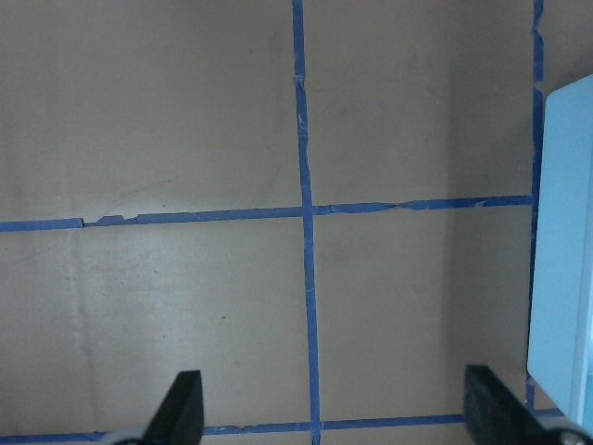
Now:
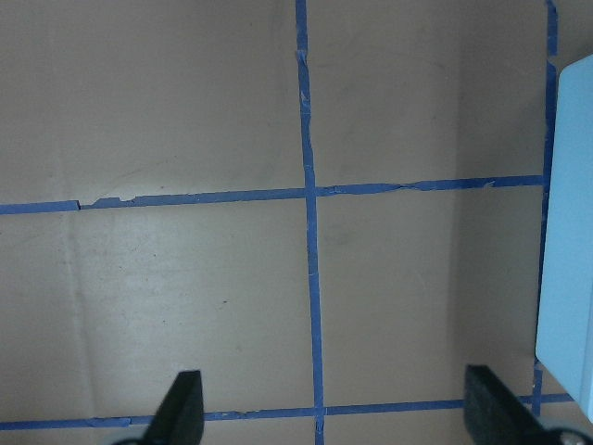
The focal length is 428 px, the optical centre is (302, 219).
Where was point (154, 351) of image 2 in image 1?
[154, 366]
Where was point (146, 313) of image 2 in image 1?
[147, 328]
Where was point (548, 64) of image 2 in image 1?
[535, 89]
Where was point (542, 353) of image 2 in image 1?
[533, 367]
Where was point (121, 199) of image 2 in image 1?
[124, 217]
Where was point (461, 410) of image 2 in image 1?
[455, 423]
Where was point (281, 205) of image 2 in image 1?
[279, 223]
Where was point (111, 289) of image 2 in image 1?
[113, 305]
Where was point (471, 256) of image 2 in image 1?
[463, 273]
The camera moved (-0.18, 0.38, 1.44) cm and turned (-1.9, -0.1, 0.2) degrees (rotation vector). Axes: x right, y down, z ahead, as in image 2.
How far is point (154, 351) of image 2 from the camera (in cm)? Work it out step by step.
Same point in image 1: (154, 366)
Lens distortion: small
Corrected for the turn = (154, 366) rotated by (1.9, 0.1, -0.2) degrees = (157, 351)
Parallax in x = 157 - 154 = 3 px, too small to triangulate
Depth ≈ 45.6 cm
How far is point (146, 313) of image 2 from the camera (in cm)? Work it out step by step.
Same point in image 1: (147, 328)
Lens distortion: small
Corrected for the turn = (147, 328) rotated by (1.9, 0.1, -0.2) degrees = (149, 313)
Parallax in x = 149 - 146 = 3 px, too small to triangulate
Depth ≈ 44.9 cm
